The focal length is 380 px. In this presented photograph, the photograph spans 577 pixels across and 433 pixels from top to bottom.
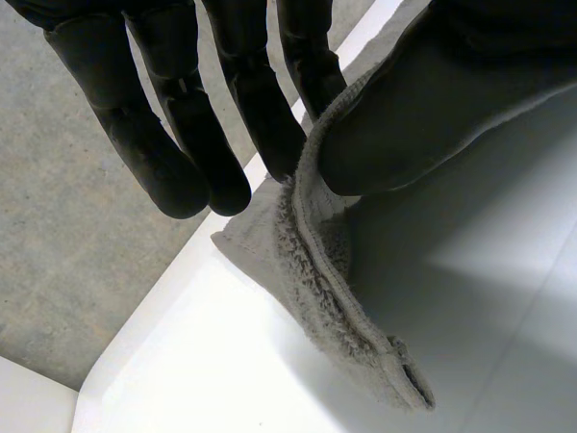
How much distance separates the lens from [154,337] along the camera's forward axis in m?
0.45

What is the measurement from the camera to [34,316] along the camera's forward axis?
545 millimetres

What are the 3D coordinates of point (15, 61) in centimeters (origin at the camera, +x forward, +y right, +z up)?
(50.7, -36.9, 21.0)

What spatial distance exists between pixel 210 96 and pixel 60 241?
0.32 meters

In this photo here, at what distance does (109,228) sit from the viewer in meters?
0.57

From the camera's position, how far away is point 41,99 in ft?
1.72

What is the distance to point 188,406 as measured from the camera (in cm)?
29.2

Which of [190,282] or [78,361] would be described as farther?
[78,361]

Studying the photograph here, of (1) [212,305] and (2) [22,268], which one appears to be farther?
(2) [22,268]

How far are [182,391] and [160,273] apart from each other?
324mm

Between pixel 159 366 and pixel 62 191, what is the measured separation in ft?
1.04

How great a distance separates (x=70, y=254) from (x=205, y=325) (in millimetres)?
315

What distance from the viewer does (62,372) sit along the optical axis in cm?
56.7

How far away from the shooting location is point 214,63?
0.62 m

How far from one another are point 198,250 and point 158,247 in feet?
0.34

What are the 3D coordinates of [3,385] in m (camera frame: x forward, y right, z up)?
(0.479, -0.367, -0.217)

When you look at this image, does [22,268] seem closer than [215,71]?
Yes

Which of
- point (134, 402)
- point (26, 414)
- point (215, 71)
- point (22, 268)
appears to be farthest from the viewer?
point (215, 71)

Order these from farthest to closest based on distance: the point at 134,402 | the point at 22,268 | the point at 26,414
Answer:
1. the point at 22,268
2. the point at 26,414
3. the point at 134,402

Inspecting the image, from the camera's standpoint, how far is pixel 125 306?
59.5cm

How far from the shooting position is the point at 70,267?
0.56 m

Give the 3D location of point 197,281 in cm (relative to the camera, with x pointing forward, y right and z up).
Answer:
(46.0, -11.1, -7.9)

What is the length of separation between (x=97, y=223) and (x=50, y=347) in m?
0.20
